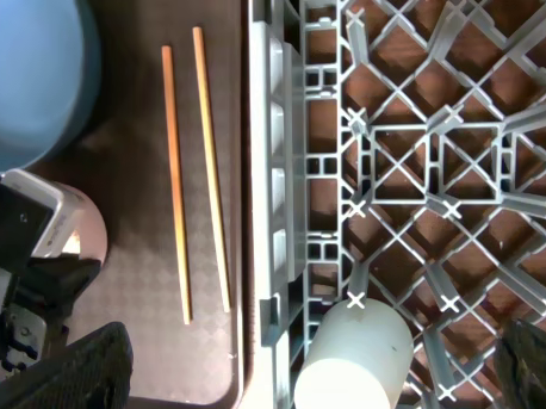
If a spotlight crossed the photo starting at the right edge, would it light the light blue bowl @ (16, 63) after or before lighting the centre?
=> After
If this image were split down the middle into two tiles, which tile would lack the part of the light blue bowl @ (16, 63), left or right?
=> Right
